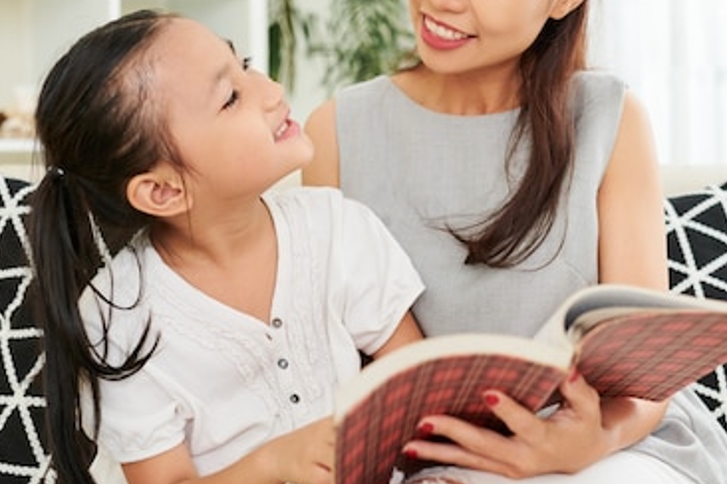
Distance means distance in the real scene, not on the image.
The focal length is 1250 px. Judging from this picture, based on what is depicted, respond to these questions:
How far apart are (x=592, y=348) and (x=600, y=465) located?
260mm

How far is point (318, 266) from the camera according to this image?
1.40 metres

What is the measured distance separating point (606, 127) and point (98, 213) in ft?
1.98

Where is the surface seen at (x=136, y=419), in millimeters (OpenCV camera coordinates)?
(-231, 181, 1289)

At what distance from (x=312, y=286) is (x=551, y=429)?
0.35m

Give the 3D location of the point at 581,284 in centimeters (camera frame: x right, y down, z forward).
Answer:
(25, 5, 146)

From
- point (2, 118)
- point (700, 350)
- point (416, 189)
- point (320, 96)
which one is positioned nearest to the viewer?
point (700, 350)

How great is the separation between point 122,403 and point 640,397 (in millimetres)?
526

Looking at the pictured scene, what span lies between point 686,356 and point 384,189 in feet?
1.90

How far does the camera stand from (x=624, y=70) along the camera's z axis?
339cm

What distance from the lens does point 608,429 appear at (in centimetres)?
123

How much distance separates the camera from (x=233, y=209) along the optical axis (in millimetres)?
1373

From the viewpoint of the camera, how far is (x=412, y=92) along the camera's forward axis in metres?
1.63

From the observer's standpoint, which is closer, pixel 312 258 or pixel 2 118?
pixel 312 258

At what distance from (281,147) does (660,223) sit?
467mm

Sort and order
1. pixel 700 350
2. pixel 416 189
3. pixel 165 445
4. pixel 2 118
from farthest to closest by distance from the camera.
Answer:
pixel 2 118
pixel 416 189
pixel 165 445
pixel 700 350

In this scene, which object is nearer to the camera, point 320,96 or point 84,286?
point 84,286

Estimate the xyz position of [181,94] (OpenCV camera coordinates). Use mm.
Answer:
(-190, -155, 1312)

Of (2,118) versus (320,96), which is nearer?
(2,118)

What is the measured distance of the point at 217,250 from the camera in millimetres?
1391

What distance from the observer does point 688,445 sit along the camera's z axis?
4.40 ft

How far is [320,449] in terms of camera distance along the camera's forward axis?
1.11 metres

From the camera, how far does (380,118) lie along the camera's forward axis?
1.61 m
